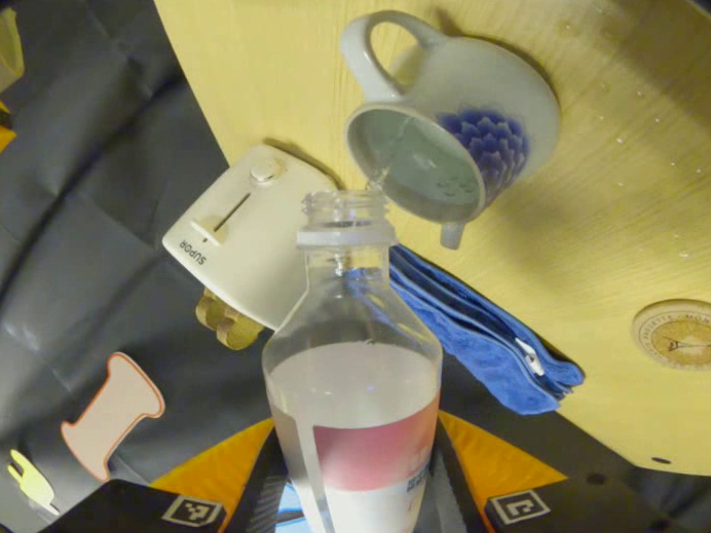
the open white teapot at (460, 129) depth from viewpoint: 10cm.
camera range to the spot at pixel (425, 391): 9cm.
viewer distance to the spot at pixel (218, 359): 44cm.
